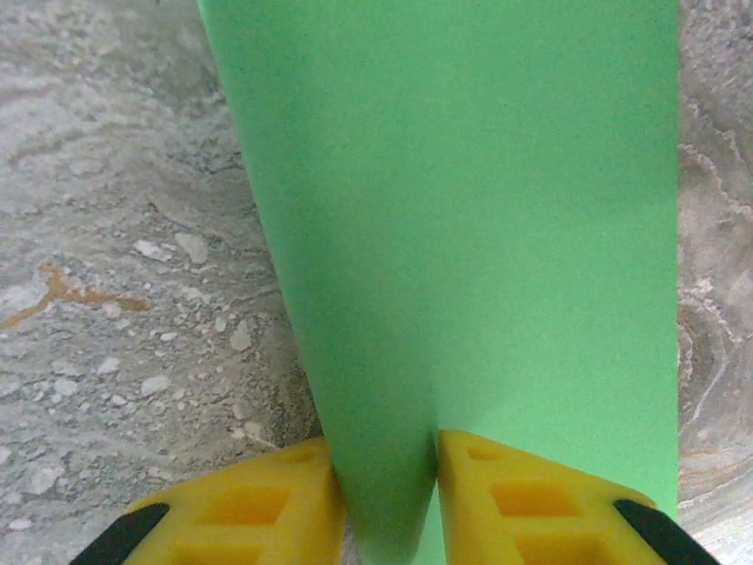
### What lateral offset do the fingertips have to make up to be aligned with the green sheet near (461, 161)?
1.2 centimeters right.

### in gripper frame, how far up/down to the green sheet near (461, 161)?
5.7 centimeters up.

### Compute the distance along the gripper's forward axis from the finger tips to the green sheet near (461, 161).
About 0.9 centimeters.

